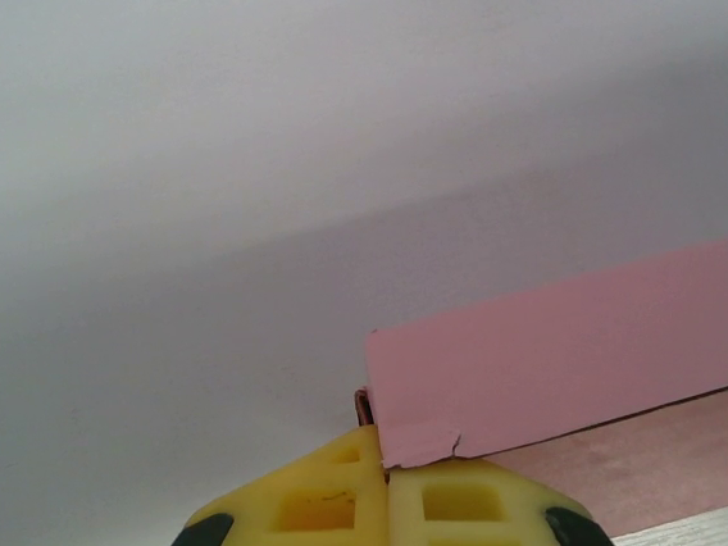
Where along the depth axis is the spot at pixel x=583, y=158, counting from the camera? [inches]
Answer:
8.5 inches or so.
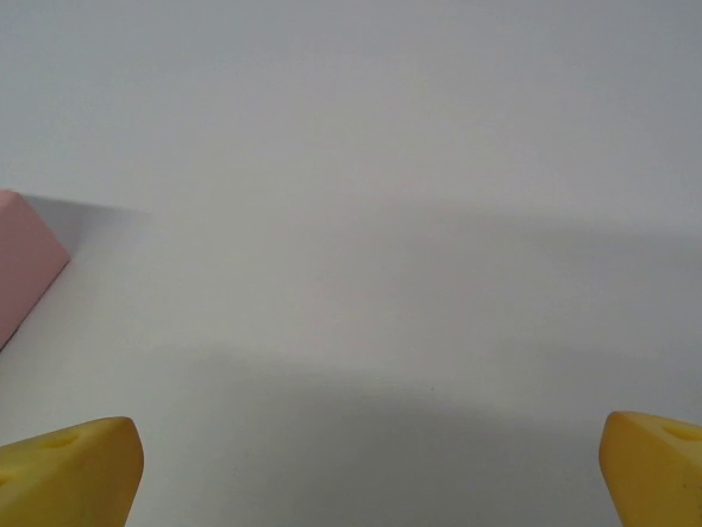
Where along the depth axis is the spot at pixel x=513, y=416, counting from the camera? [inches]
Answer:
5.9 inches or so.
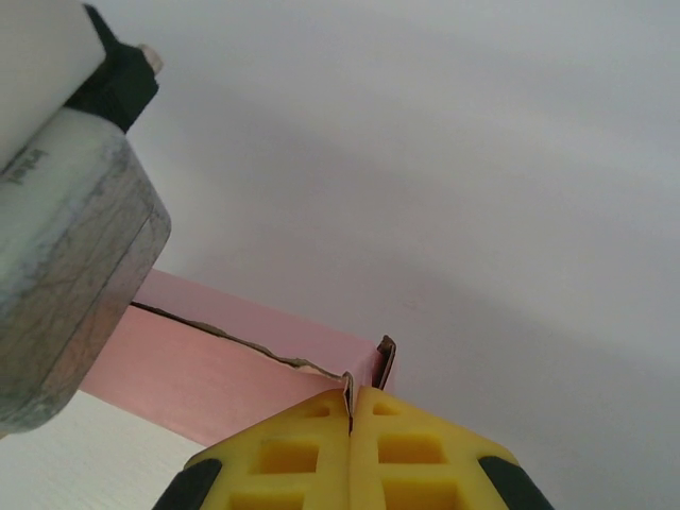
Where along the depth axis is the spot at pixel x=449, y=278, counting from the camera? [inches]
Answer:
8.9 inches or so.
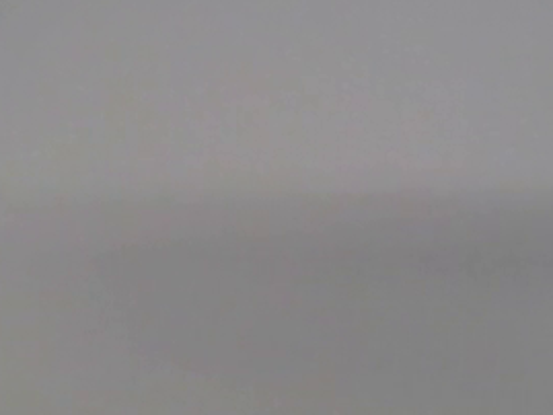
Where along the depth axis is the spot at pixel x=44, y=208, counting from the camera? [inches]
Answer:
8.3 inches or so.
